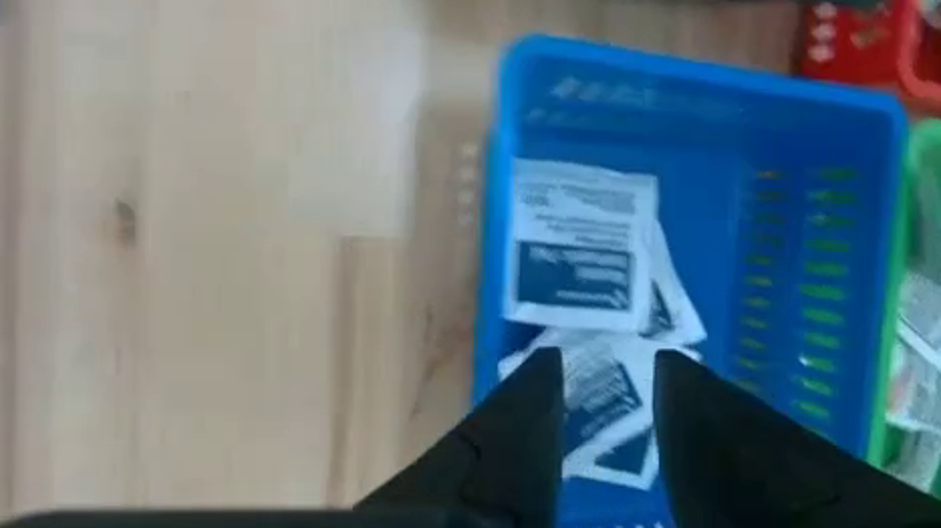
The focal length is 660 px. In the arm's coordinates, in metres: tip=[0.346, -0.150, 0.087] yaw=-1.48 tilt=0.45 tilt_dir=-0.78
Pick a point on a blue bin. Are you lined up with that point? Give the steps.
Blue bin: pixel (829, 260)
Going straight down, the gripper lands at: (473, 299)
Error right in the image: about 0.096 m
Error up in the image: about 0.012 m
Image right, in the arm's axes = (cos(yaw), sin(yaw)) = (cos(-1.48), sin(-1.48)) = (0.091, -0.996)
Image up, in the arm's axes = (-sin(yaw), cos(yaw)) = (0.996, 0.091)
Move = error right * image right + error up * image up = 0.096 * (0.091, -0.996) + 0.012 * (0.996, 0.091) = (0.021, -0.095) m
Goal = tip + move = (0.346, -0.150) + (0.021, -0.095) = (0.367, -0.245) m
Length of the move = sqrt(0.021^2 + (-0.095)^2) = 0.097 m
Lined up (within 0.02 m)? 0.097 >= 0.02, so no
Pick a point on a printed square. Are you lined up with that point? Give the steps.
Printed square: pixel (583, 242)
Going straight down, the gripper lands at: (473, 299)
Error right in the image: about 0.032 m
Error up in the image: about 0.017 m
Image right, in the arm's axes = (cos(yaw), sin(yaw)) = (cos(-1.48), sin(-1.48)) = (0.091, -0.996)
Image up, in the arm's axes = (-sin(yaw), cos(yaw)) = (0.996, 0.091)
Move = error right * image right + error up * image up = 0.032 * (0.091, -0.996) + 0.017 * (0.996, 0.091) = (0.020, -0.030) m
Goal = tip + move = (0.346, -0.150) + (0.020, -0.030) = (0.366, -0.180) m
Length of the move = sqrt(0.020^2 + (-0.030)^2) = 0.036 m
Lined up (within 0.02 m)? 0.036 >= 0.02, so no
